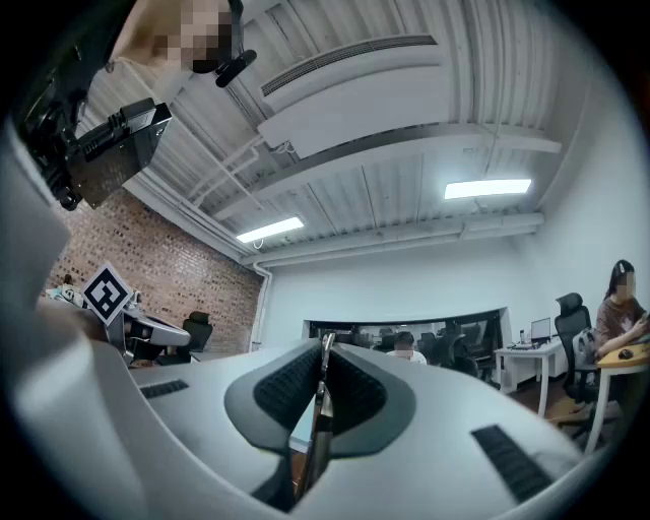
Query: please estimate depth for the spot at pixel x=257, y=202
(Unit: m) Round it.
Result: 1.7m
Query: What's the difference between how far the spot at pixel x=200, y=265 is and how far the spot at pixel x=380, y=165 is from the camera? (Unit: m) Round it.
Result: 0.6m
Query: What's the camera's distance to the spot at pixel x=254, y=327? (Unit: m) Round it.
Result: 2.6m
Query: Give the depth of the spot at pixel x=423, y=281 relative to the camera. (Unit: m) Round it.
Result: 2.1m
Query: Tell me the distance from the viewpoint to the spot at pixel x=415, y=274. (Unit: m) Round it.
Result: 2.2m
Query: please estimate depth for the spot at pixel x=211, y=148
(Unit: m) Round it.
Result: 1.3m
